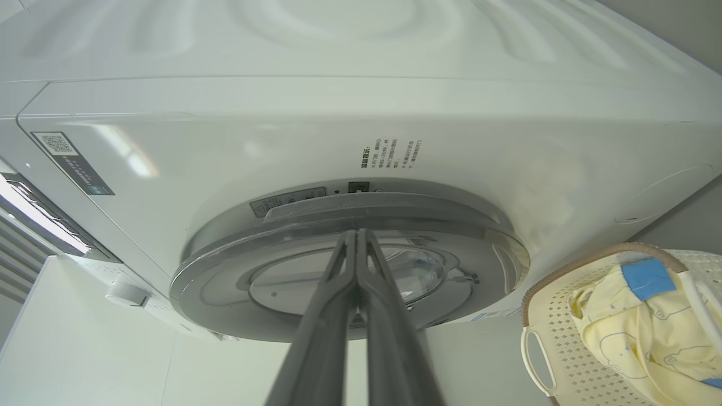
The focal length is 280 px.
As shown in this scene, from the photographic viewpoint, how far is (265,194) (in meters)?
0.248

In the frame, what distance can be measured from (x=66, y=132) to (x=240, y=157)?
11.0cm

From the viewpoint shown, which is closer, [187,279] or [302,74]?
[302,74]

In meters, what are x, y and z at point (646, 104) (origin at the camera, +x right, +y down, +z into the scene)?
(0.251, -0.085, 0.235)

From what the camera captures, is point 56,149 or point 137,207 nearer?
point 56,149

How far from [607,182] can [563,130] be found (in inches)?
4.49

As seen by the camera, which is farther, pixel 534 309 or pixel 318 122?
pixel 534 309

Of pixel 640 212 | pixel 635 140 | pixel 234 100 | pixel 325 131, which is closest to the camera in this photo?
pixel 234 100

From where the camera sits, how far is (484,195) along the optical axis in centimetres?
27.4

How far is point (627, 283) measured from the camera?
35.2 cm

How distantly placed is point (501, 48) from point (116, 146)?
32.4 centimetres

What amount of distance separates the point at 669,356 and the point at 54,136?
0.637 metres

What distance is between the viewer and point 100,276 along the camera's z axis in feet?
1.148

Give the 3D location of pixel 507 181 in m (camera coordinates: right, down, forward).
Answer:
(0.137, -0.019, 0.259)

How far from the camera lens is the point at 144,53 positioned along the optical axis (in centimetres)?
18.5

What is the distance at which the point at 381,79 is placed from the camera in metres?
0.200

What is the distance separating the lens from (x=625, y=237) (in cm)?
39.1

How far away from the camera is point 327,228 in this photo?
0.708ft

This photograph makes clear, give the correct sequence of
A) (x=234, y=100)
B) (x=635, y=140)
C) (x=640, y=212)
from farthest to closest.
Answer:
(x=640, y=212), (x=635, y=140), (x=234, y=100)

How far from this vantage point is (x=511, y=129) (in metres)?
0.209

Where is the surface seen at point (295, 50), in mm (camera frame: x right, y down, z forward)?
(-46, -111, 206)

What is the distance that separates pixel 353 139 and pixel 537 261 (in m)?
0.389

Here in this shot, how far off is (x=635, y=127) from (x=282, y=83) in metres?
0.274
